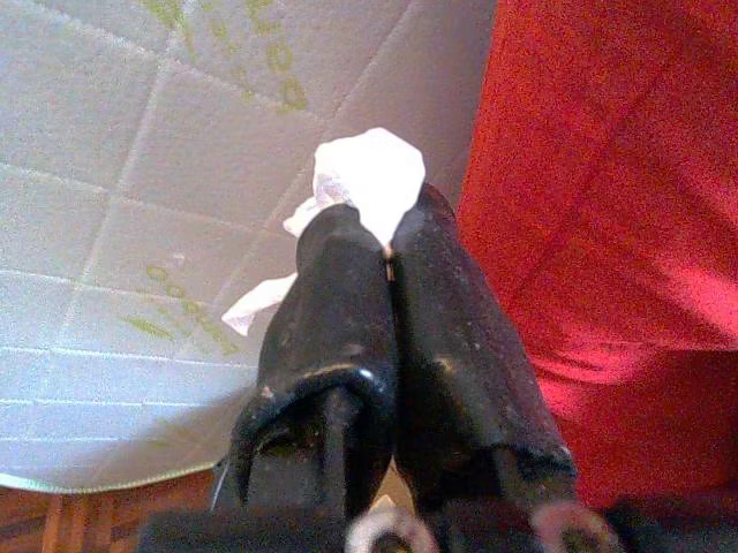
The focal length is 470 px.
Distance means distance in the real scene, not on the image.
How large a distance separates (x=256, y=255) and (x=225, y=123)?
123 mm

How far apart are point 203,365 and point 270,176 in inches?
10.38

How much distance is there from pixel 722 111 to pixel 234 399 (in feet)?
1.804

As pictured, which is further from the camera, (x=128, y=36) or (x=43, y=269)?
(x=43, y=269)

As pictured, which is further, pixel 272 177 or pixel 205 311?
pixel 205 311

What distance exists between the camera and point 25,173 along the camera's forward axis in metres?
0.272

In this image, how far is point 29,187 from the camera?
0.919 feet

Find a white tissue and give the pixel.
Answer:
(367, 173)

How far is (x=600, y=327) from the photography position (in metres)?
0.237

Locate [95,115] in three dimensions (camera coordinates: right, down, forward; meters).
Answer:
(-0.150, -0.087, 0.255)

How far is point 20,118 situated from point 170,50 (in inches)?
3.56

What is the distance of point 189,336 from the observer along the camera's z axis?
44.4 centimetres

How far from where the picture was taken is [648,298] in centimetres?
19.6

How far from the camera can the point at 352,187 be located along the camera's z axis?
3.10 inches

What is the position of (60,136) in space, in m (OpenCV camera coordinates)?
(-0.172, -0.077, 0.260)

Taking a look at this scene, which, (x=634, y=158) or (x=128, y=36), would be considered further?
(x=128, y=36)

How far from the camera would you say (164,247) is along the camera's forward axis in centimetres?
34.5

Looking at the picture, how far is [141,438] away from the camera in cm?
60.9
